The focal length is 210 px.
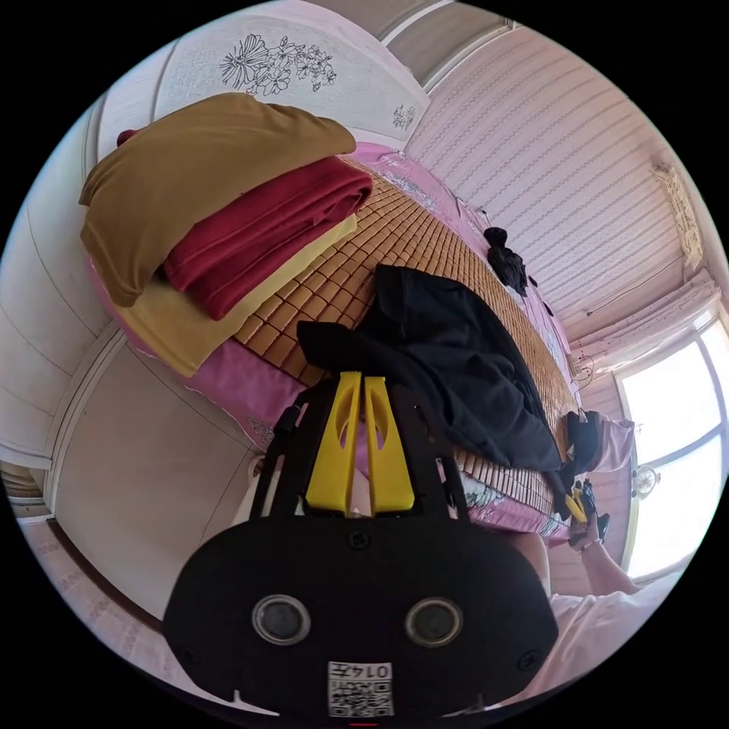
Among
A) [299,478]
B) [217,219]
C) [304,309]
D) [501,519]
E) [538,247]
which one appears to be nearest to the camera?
[299,478]

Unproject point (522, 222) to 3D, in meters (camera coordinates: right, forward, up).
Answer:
(1.271, 1.230, 1.221)

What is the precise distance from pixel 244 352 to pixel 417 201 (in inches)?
34.05

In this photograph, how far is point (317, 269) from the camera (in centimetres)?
29.7

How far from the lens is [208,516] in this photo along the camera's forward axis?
1.425 ft

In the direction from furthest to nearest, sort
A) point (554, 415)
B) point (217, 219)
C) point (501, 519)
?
1. point (554, 415)
2. point (501, 519)
3. point (217, 219)

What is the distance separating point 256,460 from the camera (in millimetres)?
553

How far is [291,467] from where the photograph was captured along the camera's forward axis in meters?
0.067

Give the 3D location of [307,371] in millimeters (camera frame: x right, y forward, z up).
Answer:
(-70, 237, -1)

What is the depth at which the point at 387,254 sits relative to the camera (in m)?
0.401

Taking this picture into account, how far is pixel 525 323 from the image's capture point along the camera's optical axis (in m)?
0.768

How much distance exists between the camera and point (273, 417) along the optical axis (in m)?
0.229

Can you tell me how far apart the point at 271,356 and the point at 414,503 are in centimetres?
21.3

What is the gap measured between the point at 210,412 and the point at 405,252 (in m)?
0.705

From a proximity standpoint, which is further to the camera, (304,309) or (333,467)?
(304,309)

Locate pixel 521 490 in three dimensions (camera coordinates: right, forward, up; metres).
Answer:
(0.353, 0.370, -0.277)

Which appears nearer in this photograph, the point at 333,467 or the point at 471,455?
the point at 333,467

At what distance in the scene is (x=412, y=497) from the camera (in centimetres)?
6.1

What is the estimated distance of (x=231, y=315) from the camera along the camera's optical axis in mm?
183

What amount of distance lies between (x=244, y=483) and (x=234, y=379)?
0.506 m

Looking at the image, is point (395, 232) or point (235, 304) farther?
point (395, 232)

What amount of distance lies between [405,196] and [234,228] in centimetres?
76.2

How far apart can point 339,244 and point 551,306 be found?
2.323 m
